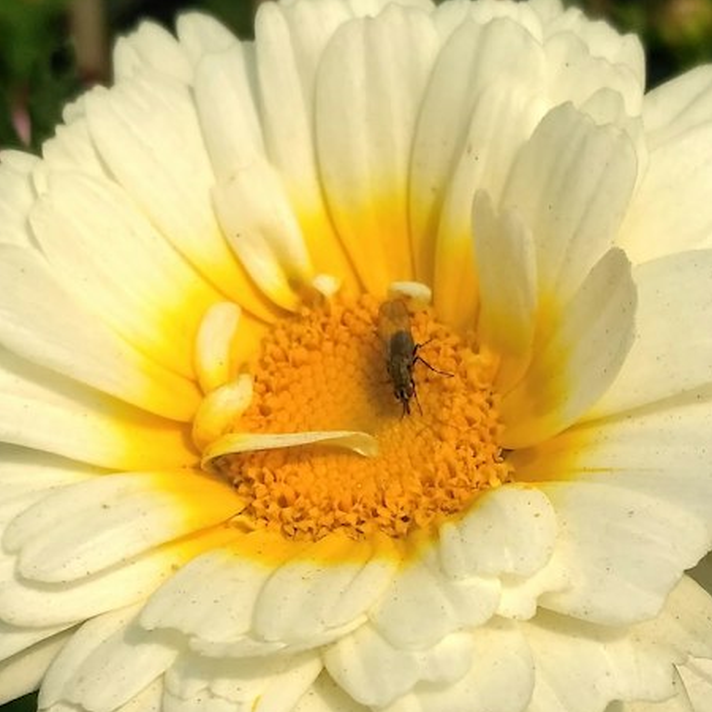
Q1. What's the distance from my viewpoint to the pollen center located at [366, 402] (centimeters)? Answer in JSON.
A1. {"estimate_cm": 19.4}

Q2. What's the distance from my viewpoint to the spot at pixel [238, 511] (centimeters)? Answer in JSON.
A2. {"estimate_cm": 18.7}

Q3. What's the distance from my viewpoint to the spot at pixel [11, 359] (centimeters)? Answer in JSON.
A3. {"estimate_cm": 18.1}

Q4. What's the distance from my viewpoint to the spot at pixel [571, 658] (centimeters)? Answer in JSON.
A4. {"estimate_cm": 16.4}

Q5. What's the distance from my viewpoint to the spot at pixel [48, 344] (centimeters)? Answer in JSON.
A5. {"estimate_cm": 18.0}

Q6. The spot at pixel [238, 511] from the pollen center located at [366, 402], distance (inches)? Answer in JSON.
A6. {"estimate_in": 0.5}

